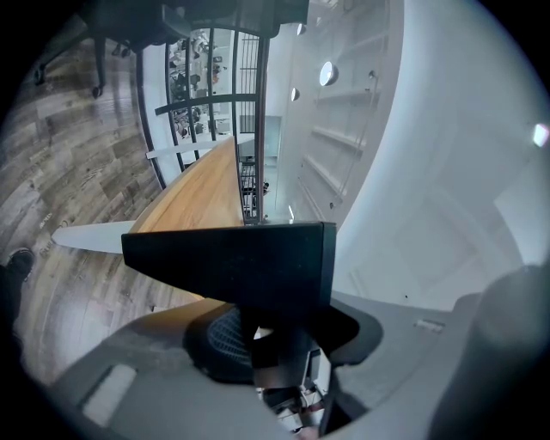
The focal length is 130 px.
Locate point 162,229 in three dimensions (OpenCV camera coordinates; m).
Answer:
(-0.225, 0.013, 0.205)

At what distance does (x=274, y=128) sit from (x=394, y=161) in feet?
20.72

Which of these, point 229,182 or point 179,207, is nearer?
point 179,207

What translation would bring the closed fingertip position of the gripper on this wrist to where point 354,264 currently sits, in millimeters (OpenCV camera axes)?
(1902, 1002, 2793)

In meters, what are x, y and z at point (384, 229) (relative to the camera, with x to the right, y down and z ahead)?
(1.975, 0.144, 2.021)

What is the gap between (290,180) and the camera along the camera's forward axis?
7.32 metres

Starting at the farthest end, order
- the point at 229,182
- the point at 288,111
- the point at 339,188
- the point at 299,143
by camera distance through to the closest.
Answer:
the point at 299,143, the point at 288,111, the point at 339,188, the point at 229,182

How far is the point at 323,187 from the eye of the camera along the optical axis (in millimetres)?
5008

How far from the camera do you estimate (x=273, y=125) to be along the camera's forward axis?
18.524 feet

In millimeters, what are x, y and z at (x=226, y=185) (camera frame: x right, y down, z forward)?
(-303, -218, 720)

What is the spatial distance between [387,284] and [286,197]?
6805mm

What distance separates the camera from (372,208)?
64.60 inches

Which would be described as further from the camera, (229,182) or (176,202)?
(229,182)

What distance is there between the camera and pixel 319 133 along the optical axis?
502.0 centimetres

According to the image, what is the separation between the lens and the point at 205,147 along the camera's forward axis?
31.74 inches

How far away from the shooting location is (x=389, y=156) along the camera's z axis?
1.11 meters

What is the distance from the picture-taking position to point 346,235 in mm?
2028

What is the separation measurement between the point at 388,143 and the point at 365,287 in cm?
328.3

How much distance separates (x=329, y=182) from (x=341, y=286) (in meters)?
3.56

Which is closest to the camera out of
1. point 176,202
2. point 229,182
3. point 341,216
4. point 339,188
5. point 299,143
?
point 176,202

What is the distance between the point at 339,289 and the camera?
3662mm

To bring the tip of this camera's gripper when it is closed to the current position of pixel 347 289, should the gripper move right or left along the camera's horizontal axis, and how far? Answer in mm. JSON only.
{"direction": "right", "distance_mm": 2009}

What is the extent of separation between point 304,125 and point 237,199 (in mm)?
6300

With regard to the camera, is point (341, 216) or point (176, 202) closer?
point (176, 202)

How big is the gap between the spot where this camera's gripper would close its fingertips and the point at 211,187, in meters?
0.50

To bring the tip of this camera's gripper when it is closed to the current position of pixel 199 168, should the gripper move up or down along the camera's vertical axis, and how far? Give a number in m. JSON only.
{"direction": "up", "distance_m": 0.226}

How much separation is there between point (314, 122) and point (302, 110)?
0.81 m
